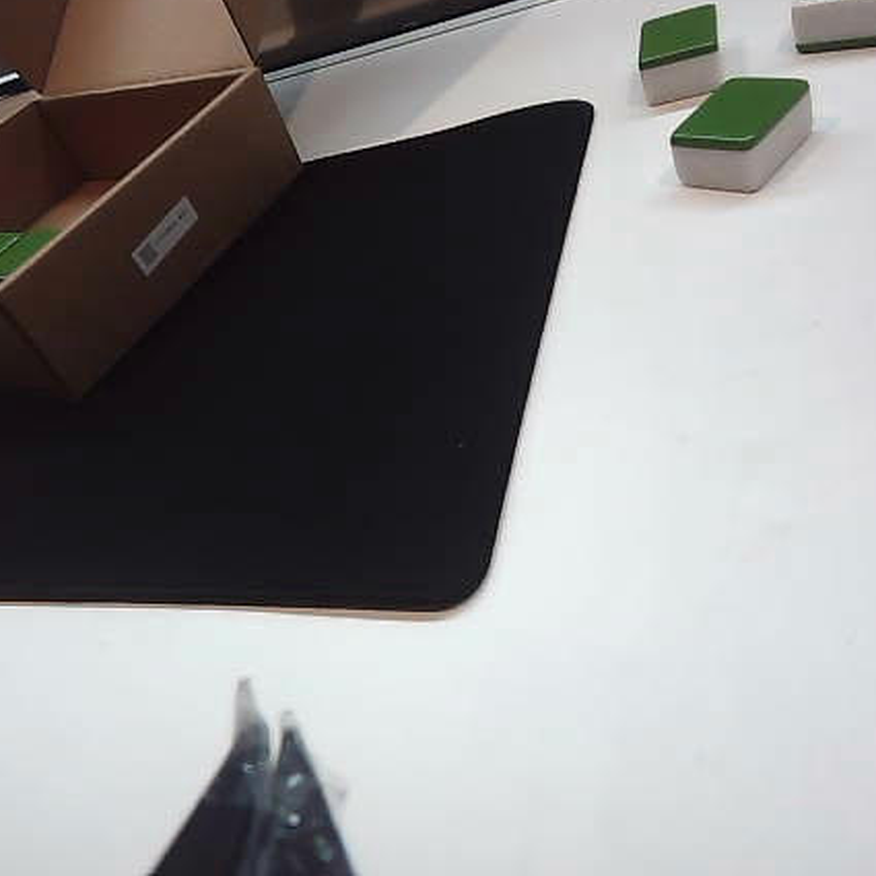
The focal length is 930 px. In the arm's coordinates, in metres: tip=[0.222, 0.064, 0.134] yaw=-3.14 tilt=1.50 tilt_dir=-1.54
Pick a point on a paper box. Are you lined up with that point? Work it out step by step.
Paper box: pixel (79, 229)
Going straight down, the gripper lands: below the picture
Gap right in the picture: about -0.143 m
Gap up in the picture: about 0.299 m
Picture right, in the arm's axes = (cos(yaw), sin(yaw)) = (cos(-3.14), sin(-3.14)) = (-1.000, -0.002)
Picture up, in the arm's axes = (-sin(yaw), cos(yaw)) = (0.002, -1.000)
Move = gap right * picture right + gap up * picture up = -0.143 * (-1.000, -0.002) + 0.299 * (0.002, -1.000) = (0.144, -0.299) m
New position = tip + move = (0.222, 0.064) + (0.144, -0.299) = (0.366, -0.235) m
Distance to move = sqrt(0.144^2 + (-0.299)^2) = 0.332 m
Lined up (within 0.02 m)? 0.332 >= 0.02, so no
